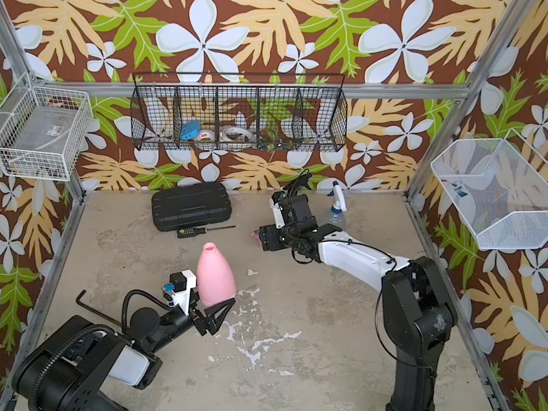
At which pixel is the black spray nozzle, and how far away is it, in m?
(291, 188), 1.049 m
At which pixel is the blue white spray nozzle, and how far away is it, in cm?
(338, 194), 98.2 cm
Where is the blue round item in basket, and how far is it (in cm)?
(189, 131), 96.1 cm
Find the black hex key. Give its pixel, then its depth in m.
(83, 305), 0.958 m
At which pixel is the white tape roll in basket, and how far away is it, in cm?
(234, 133), 100.1 cm
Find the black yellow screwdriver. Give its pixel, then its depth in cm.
(182, 232), 109.2 cm
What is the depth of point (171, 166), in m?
1.19
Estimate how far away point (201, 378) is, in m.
0.84
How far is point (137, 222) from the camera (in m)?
1.15
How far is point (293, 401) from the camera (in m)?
0.81
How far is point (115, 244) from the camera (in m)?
1.09
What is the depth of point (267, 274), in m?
1.02
